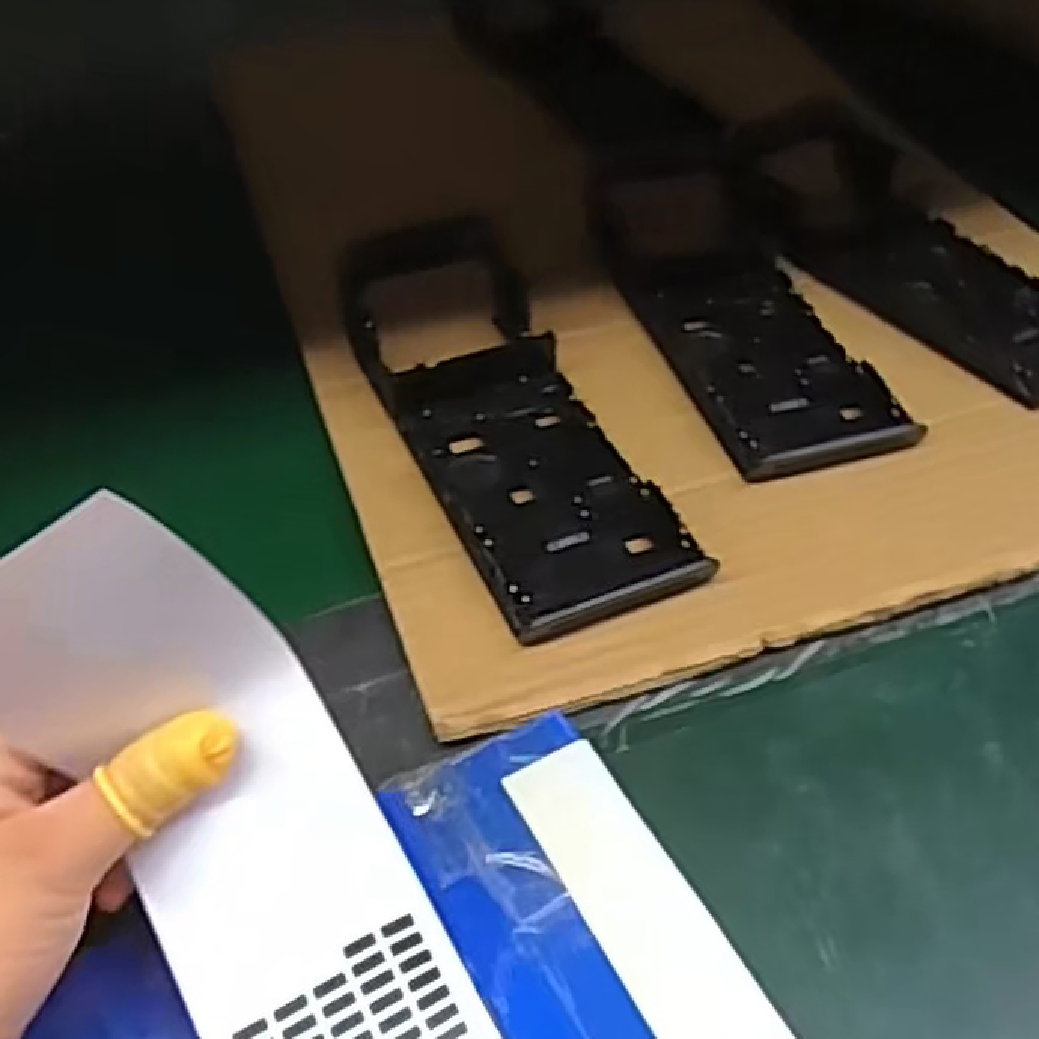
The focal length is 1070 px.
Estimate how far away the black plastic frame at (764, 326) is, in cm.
49.7
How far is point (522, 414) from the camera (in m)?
0.408
